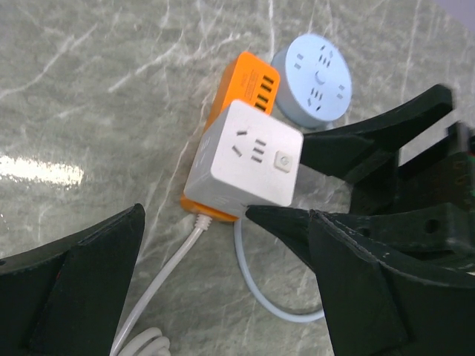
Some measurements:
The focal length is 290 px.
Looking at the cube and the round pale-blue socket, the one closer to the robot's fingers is the cube.
